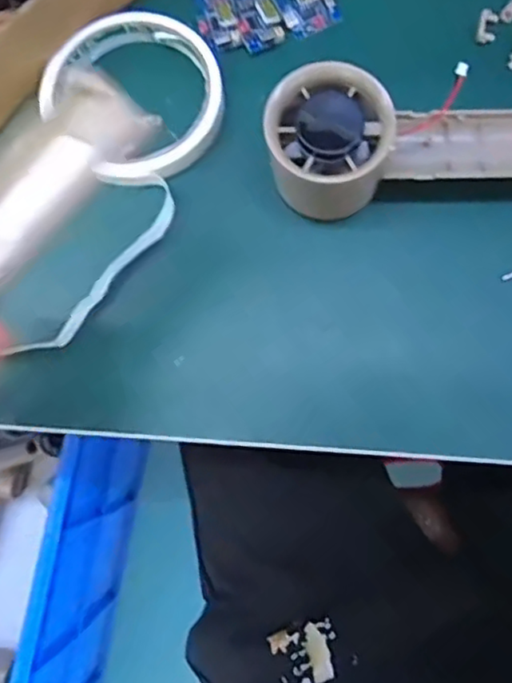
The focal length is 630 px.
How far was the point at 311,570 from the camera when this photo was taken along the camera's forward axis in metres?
0.411

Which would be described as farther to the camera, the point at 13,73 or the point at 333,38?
the point at 333,38

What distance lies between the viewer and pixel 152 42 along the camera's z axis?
33.3 centimetres

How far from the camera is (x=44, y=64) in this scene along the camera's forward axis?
0.331 metres

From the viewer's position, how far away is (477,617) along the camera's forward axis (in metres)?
0.392

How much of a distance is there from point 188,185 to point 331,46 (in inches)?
5.26

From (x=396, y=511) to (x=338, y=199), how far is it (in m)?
0.210

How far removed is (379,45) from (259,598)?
0.363 meters

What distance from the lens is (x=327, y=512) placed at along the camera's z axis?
415 millimetres

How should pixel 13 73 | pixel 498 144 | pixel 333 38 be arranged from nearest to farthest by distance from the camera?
pixel 498 144, pixel 13 73, pixel 333 38

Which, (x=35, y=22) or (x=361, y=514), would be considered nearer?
(x=35, y=22)

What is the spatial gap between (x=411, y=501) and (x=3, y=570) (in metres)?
0.770

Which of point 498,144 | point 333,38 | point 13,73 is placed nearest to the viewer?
point 498,144

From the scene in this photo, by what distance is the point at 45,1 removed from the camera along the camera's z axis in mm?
310

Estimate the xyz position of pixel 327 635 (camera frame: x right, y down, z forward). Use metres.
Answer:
(0.045, 0.180, 0.403)

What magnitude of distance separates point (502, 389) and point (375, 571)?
15.4 centimetres

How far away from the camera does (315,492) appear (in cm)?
41.6

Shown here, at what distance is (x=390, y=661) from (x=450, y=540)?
80mm

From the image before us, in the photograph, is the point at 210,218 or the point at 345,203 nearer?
the point at 345,203

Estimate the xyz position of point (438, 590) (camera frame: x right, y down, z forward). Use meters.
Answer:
(0.115, 0.154, 0.400)

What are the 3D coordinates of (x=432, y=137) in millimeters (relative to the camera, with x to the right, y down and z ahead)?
(86, -100, 292)

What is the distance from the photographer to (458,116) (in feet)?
0.949

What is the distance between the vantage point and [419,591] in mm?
401
